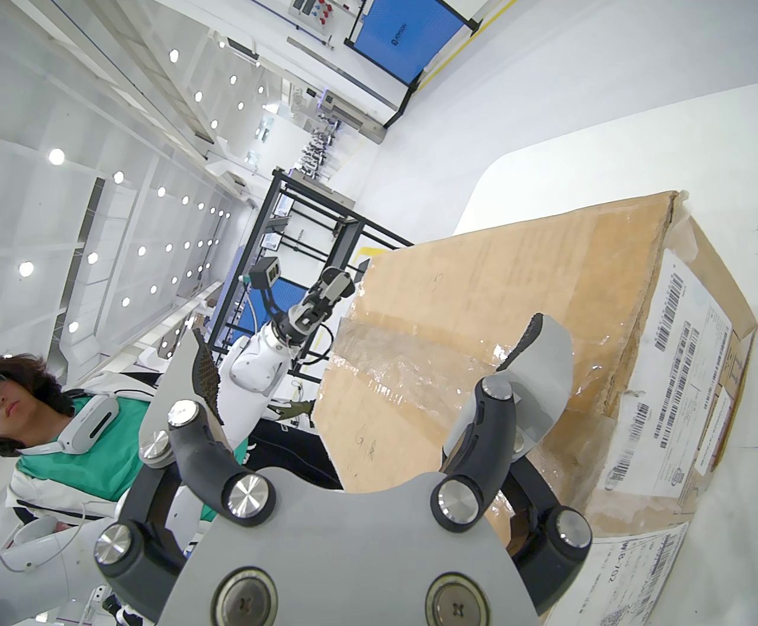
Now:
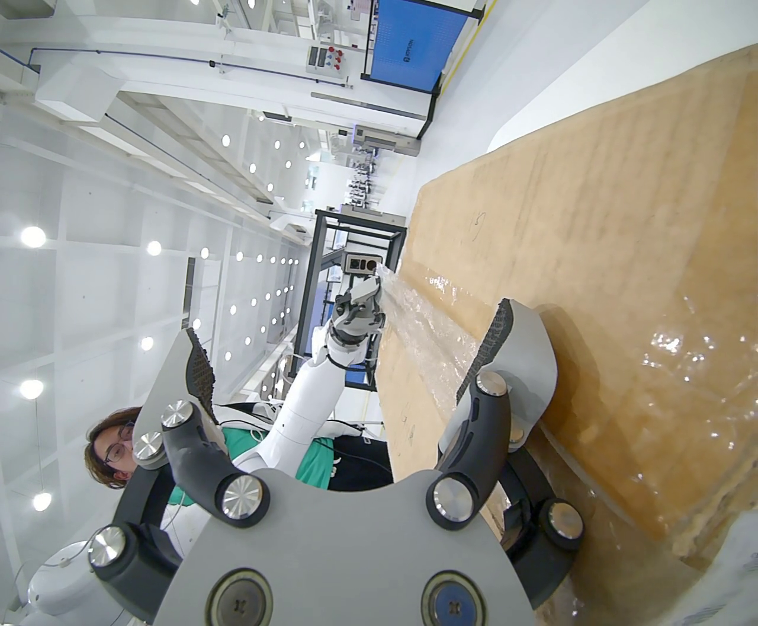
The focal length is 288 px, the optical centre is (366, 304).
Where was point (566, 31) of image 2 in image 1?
[553, 74]
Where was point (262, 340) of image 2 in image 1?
[170, 292]
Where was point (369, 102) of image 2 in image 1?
[346, 71]
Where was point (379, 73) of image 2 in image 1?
[363, 45]
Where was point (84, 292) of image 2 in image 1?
out of view
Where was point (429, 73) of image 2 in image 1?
[411, 65]
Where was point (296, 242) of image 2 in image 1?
[232, 193]
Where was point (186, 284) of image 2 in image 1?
[87, 208]
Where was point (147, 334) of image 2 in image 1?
[27, 257]
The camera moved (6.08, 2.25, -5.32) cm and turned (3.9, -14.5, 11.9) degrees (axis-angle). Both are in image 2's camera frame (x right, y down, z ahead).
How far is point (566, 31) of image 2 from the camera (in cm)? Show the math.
Same point in image 1: (553, 74)
Lens distortion: too large to triangulate
Estimated depth ≈ 130.3 cm
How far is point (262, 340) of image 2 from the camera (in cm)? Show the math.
Same point in image 1: (170, 292)
Lens distortion: small
With the camera's turn undone = (170, 292) rotated by (-3.9, 14.5, -11.9) degrees = (265, 341)
Disparity in x = 265 - 262 = 3 px, too small to triangulate
Estimated depth ≈ 635.8 cm
